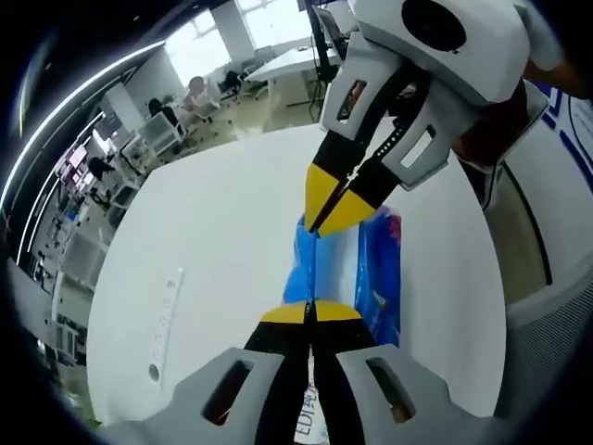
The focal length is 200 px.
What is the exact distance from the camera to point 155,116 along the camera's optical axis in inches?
68.24

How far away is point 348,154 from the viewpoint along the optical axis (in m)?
0.102

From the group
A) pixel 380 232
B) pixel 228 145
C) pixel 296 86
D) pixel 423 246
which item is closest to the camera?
pixel 380 232

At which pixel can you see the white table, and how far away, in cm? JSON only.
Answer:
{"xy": [214, 241], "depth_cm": 36.1}

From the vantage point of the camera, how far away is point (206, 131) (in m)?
2.843

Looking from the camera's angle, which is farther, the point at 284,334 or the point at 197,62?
the point at 197,62

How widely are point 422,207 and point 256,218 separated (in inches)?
11.78

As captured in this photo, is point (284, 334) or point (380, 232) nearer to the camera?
point (284, 334)

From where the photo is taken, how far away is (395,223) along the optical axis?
0.149 metres

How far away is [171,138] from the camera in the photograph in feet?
6.694

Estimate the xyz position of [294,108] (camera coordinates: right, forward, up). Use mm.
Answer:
(-151, 2386, 1438)

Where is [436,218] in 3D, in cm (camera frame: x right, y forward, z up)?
(21.3, 26.8, -0.5)

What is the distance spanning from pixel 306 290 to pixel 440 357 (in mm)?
215

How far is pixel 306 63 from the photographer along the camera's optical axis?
1378mm

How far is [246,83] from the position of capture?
3340 millimetres

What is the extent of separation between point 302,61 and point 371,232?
186.4 centimetres

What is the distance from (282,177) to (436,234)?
319mm

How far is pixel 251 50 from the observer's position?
10.103 feet
